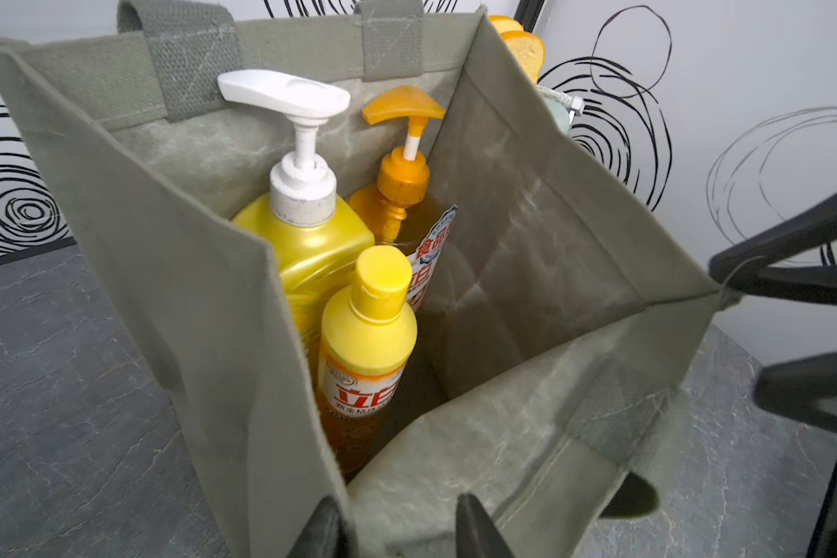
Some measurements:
Nudging the yellow pump bottle at [300, 217] sideways with fingers on its left side in the camera's view: away from the gripper or toward the gripper?
toward the gripper
If detections are sorted by top-left-origin y in ascending order, which comes first, the small bottle at [368, 321] or the yellow pump bottle at [300, 217]?
the yellow pump bottle
